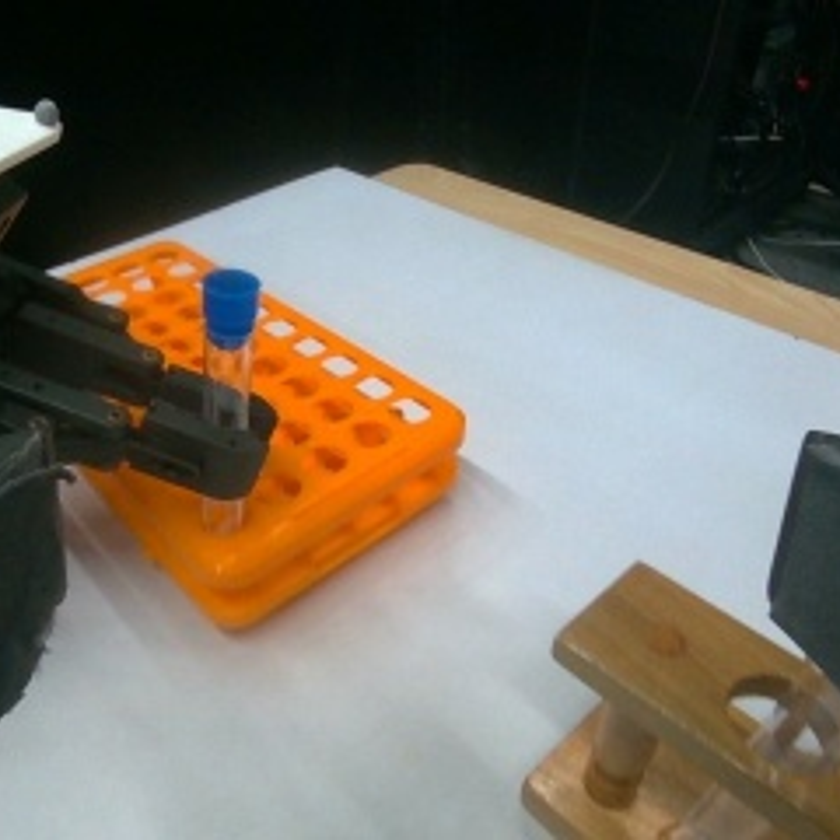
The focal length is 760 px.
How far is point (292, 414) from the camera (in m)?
0.311
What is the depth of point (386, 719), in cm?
25.5
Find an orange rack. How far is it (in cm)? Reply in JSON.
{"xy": [369, 435], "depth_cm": 30.6}
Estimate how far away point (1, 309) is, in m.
0.233
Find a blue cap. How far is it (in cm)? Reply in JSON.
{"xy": [232, 288], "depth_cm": 20.6}
